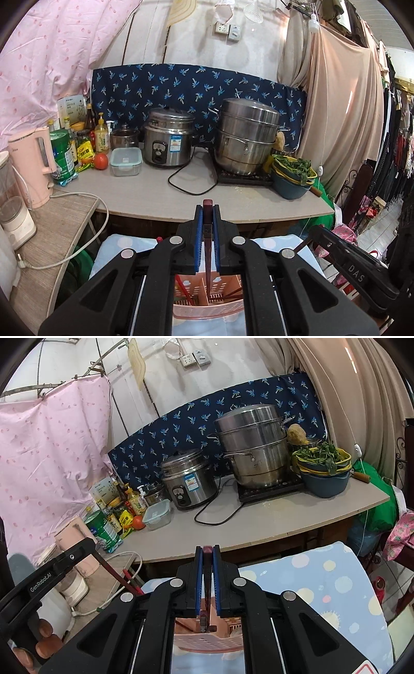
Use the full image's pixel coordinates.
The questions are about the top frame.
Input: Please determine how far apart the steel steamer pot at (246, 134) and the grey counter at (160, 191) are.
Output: 401 millimetres
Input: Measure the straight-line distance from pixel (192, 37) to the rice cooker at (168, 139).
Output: 738 millimetres
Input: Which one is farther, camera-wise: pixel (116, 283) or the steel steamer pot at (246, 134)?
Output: The steel steamer pot at (246, 134)
